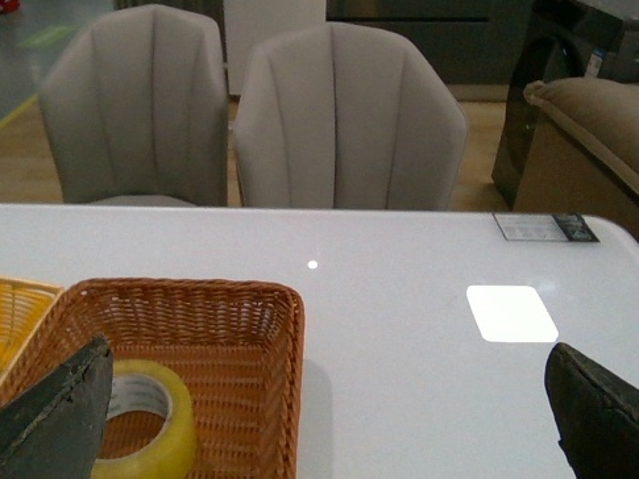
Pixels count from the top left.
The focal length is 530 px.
camera-nearest of point 30,348 and point 581,287: point 30,348
range point 414,179 to point 301,342: 66.3 centimeters
excess range of point 414,179 relative to point 187,263: 36.4 centimeters
camera-to-point 436,434 distance: 48.6 centimeters
distance from camera to point 301,342: 45.5 centimeters
point 8,317 camera distance: 53.5 centimeters
